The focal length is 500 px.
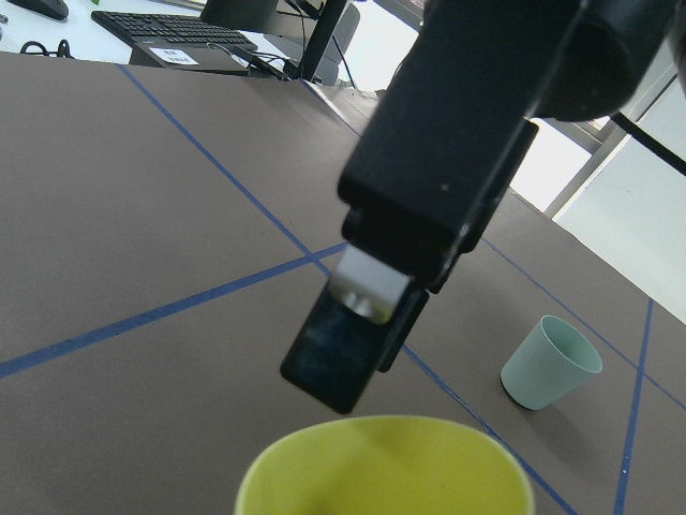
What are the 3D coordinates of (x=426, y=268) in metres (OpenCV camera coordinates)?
(0.019, 0.002, 0.116)

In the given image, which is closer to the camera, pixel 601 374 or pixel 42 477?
pixel 42 477

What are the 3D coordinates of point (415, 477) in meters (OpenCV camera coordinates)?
(0.024, 0.072, 0.165)

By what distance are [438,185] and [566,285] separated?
0.886 m

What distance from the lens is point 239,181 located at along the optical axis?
2.003 feet

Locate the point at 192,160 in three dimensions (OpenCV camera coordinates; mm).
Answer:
(-179, -118, 593)

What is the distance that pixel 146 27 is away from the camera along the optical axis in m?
1.021

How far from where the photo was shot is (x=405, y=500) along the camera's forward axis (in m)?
0.164

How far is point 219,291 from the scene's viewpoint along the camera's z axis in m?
0.451

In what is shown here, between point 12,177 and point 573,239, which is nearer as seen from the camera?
point 12,177

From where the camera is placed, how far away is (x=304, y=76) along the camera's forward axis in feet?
3.689

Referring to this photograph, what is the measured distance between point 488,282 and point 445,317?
169mm

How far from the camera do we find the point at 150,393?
0.343 meters

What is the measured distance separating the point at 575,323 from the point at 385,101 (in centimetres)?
78.5

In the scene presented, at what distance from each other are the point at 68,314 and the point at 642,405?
721 millimetres

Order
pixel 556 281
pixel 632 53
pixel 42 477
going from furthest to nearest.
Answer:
pixel 556 281
pixel 42 477
pixel 632 53

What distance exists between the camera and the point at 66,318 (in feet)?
1.163

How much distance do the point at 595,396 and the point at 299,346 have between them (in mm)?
641

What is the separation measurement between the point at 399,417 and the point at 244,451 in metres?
0.211

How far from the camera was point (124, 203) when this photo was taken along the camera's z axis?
477 millimetres

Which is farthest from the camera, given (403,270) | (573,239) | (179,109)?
(573,239)

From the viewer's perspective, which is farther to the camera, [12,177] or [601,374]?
[601,374]

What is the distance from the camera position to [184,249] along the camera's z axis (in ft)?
1.544
